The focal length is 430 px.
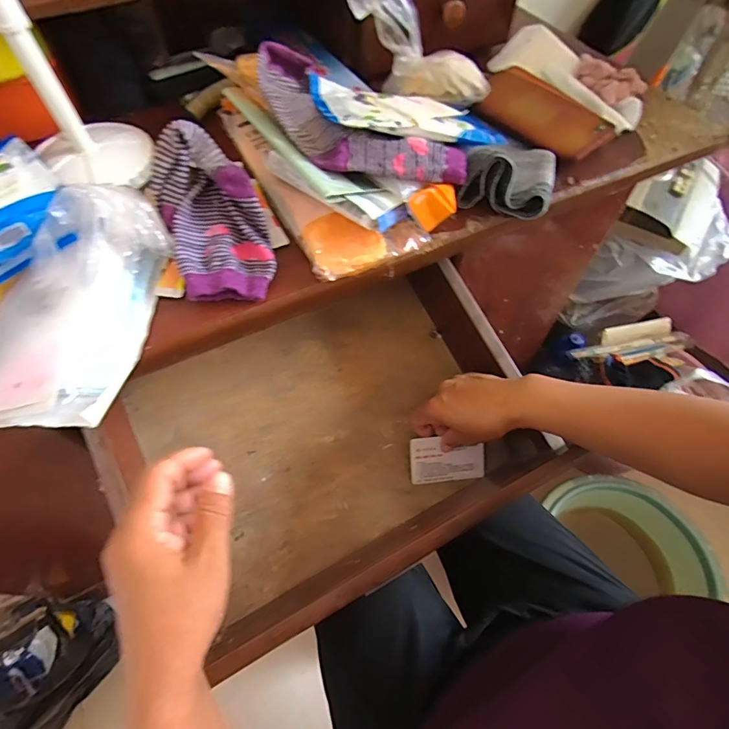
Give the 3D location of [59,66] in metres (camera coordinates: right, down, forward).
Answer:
(-0.317, -0.311, 0.445)

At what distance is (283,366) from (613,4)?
0.939m

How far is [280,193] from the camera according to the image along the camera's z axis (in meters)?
0.397

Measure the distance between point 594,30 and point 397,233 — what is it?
0.879m

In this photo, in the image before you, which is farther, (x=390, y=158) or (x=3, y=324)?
(x=390, y=158)

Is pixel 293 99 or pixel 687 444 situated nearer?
pixel 687 444

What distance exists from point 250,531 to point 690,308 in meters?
0.955

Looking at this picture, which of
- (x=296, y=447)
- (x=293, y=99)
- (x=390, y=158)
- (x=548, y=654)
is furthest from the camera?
(x=296, y=447)

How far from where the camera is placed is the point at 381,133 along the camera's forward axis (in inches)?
14.80

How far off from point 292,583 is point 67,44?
59.3cm

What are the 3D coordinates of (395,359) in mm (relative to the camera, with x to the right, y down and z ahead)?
(38, -6, 522)

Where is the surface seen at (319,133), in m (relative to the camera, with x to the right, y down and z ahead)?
(-0.040, -0.206, 0.382)

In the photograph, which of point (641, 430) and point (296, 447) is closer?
point (641, 430)

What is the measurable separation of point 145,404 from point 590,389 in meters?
0.448

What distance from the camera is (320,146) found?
0.377 metres

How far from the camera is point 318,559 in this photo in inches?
17.59

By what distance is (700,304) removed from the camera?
2.850 feet

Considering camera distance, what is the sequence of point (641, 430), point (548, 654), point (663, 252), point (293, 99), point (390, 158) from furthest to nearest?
point (663, 252) > point (293, 99) > point (390, 158) > point (641, 430) > point (548, 654)

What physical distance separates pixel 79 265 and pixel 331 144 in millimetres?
226

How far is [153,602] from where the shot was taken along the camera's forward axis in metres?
0.227

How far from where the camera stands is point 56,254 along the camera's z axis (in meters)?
0.306

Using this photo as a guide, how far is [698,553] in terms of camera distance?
761 mm

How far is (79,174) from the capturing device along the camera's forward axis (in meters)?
0.402
